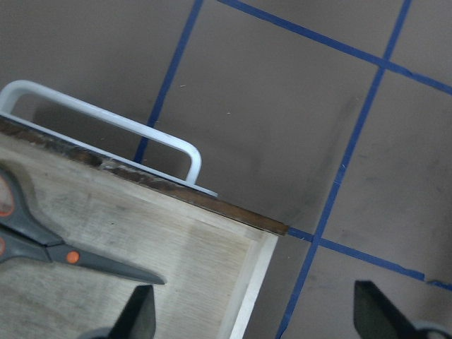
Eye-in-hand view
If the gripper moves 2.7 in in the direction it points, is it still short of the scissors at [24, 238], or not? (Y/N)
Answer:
Y
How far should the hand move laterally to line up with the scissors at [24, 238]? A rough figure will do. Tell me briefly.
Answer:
Approximately 7 in to the left.
